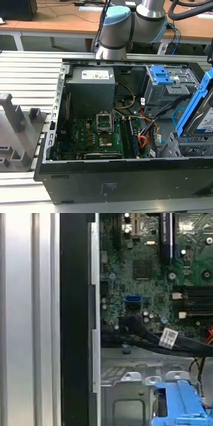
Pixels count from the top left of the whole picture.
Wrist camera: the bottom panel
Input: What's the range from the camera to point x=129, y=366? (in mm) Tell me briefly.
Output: Close to 417 mm.
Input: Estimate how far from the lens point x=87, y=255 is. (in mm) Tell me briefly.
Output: Maybe 266 mm.
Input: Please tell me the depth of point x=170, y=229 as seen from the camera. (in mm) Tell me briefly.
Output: Close to 348 mm.
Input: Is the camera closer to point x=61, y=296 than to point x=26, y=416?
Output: Yes
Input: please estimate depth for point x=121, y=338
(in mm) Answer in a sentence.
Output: Its depth is about 380 mm.
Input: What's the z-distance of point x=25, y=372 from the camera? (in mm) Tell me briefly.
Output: About 450 mm.
